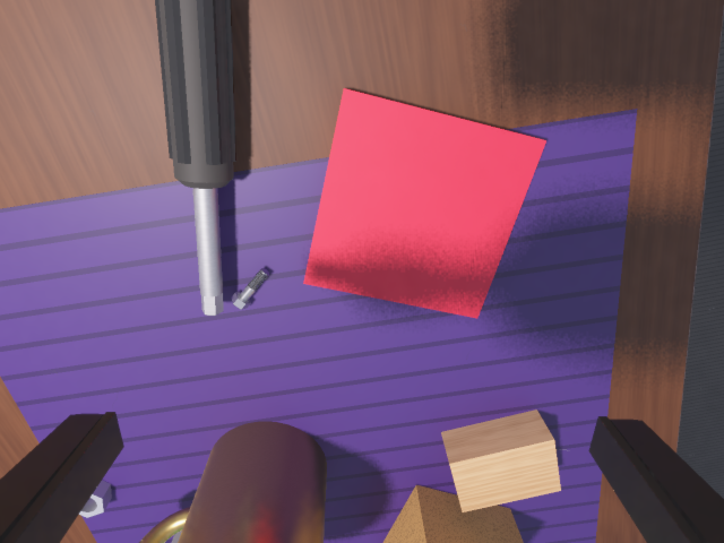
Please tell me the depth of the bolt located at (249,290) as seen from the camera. Depth: 8.1 in.
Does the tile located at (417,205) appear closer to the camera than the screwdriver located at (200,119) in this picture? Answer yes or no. no
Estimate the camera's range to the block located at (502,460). 9.1 in, roughly.
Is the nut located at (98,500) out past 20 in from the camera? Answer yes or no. no
